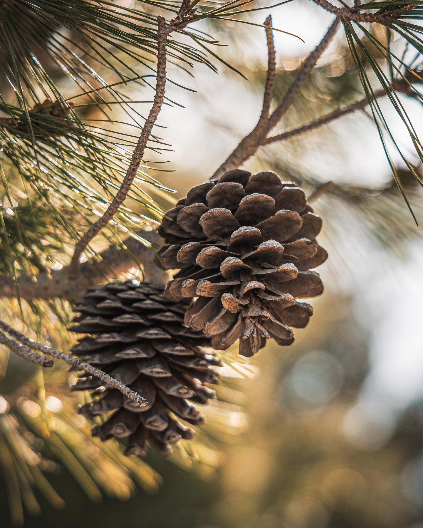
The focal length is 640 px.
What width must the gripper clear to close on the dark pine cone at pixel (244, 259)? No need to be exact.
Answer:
Approximately 8 cm
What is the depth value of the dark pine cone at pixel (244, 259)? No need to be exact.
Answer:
Approximately 27 cm
